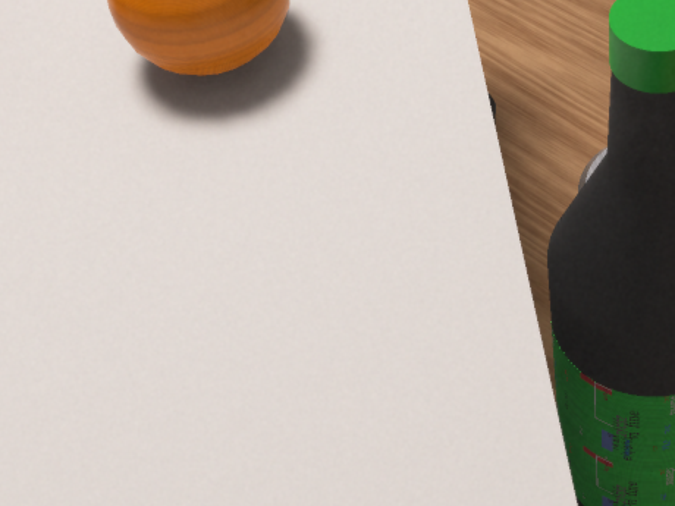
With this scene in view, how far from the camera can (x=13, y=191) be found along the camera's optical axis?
452mm

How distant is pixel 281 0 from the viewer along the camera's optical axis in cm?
44.8

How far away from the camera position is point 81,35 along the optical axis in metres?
0.500

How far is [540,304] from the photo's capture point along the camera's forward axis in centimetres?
67.9

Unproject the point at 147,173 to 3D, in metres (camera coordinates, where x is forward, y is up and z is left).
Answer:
(0.447, 0.028, 0.066)

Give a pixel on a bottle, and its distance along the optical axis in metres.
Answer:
(652, 299), 0.427 metres

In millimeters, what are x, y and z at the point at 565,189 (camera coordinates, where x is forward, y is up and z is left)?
(725, 36, -131)

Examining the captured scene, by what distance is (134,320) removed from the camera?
1.338 ft

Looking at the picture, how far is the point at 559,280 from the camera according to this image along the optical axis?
1.484 ft

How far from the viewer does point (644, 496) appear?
52.3 centimetres

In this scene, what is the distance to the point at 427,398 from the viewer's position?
1.218ft
